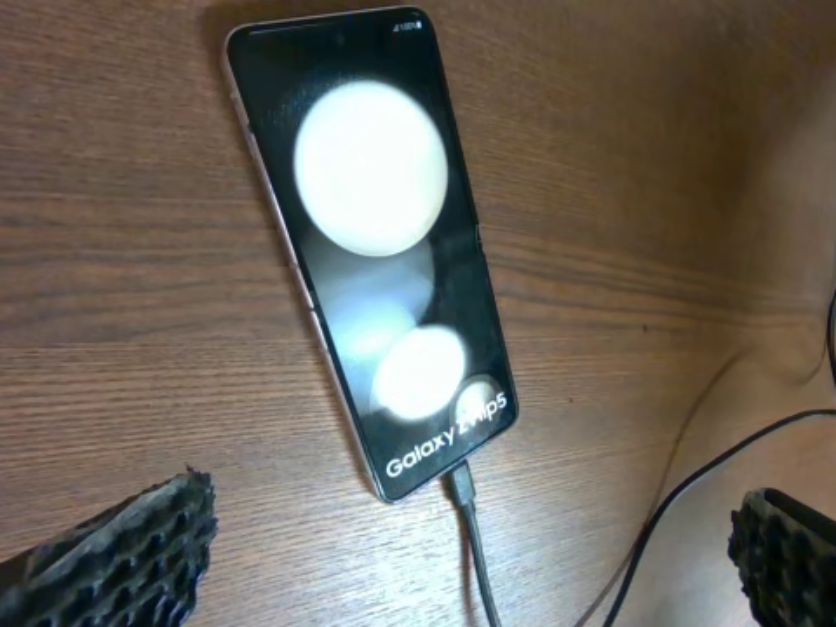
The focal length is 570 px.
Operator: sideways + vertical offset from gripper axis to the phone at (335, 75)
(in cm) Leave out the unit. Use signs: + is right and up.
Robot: (-4.6, 6.2)
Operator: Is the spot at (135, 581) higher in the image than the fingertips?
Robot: no
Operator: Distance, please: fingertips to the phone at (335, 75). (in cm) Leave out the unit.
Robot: 14.1
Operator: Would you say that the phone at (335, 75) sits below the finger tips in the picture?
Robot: no
